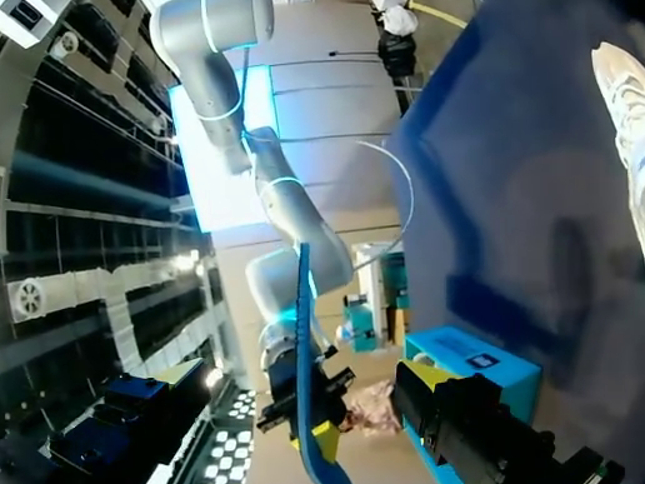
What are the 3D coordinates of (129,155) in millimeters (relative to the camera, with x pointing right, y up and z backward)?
(-3753, 1819, -4014)

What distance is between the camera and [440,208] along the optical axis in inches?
25.77

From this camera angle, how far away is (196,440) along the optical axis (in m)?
4.329

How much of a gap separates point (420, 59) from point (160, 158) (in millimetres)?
5475

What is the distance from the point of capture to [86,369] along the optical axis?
8.296 ft

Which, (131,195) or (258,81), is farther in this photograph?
(131,195)

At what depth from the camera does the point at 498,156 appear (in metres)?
0.396

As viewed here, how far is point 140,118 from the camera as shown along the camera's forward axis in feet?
13.783

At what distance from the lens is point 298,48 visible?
1.948 metres

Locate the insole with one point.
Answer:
[304,389]

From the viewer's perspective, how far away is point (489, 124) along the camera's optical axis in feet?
1.294

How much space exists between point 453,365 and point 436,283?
1.116ft

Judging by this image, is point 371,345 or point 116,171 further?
point 116,171

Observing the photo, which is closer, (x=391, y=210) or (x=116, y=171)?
(x=391, y=210)

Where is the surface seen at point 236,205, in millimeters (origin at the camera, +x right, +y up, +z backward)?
(-560, 245, -1671)

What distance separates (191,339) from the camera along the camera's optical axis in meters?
5.470

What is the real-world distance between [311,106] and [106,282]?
164.84 inches

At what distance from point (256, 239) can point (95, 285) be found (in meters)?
3.301
